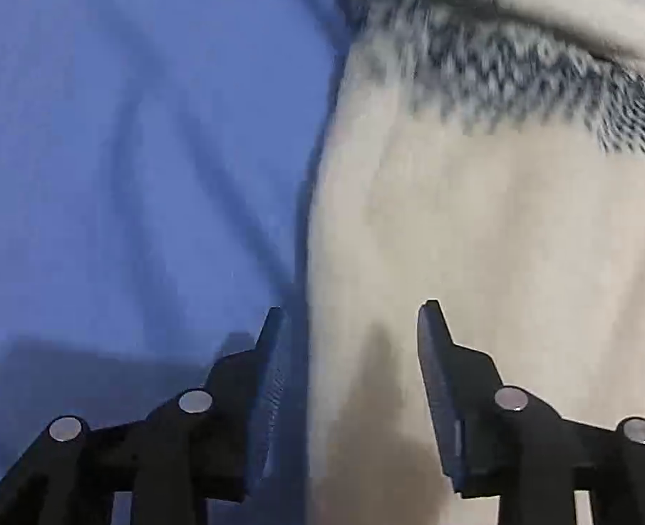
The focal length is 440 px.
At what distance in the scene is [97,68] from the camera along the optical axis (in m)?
0.190

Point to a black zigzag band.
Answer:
(539,78)

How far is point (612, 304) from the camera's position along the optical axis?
20.0 cm

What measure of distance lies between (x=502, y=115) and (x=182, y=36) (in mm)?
182

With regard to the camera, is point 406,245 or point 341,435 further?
point 406,245

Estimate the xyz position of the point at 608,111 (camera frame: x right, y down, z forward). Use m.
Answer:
(0.201, -0.101, 0.249)

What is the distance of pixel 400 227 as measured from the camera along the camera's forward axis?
0.185 m

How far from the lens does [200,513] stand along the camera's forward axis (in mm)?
60

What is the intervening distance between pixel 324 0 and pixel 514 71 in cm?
12.5

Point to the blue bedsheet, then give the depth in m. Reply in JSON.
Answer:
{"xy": [63, 95], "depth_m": 0.182}

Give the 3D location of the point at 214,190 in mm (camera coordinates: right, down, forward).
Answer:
(-45, -29, 180)

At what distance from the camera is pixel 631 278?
209 mm

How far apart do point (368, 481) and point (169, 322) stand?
95 mm

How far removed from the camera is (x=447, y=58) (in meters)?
0.219

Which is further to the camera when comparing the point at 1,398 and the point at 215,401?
the point at 1,398

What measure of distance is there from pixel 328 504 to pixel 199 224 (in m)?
0.120

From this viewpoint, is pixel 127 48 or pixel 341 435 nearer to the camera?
pixel 341 435

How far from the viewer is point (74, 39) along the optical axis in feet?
0.635

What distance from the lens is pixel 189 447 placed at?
0.233 ft
